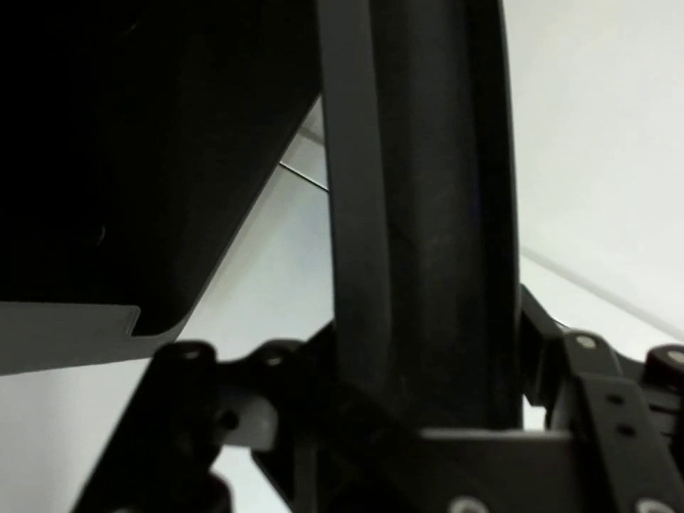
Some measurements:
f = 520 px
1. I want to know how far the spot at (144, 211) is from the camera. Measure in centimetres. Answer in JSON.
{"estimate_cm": 63.3}
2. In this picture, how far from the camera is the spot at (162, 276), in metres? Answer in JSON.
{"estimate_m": 0.640}
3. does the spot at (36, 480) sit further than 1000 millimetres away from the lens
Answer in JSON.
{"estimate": false}
